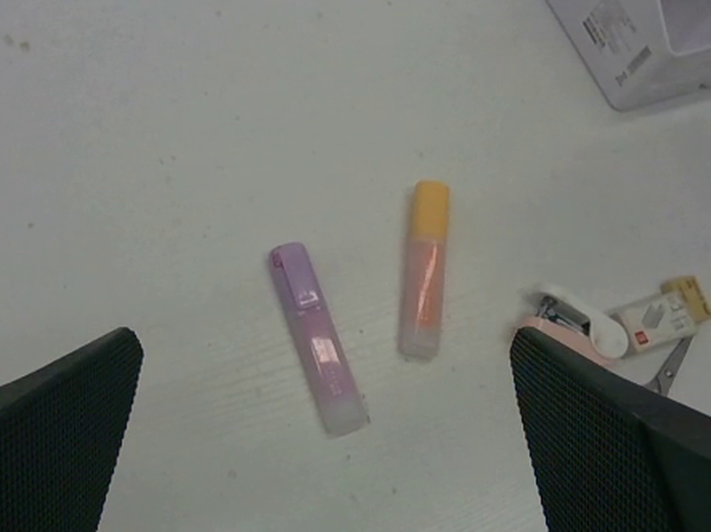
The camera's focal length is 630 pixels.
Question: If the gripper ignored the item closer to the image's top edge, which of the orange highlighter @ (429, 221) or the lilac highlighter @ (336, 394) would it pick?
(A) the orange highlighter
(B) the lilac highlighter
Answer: B

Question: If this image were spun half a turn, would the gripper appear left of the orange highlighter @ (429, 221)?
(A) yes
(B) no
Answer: B

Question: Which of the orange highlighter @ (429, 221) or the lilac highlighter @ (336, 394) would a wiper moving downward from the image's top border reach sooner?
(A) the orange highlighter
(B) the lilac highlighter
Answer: A

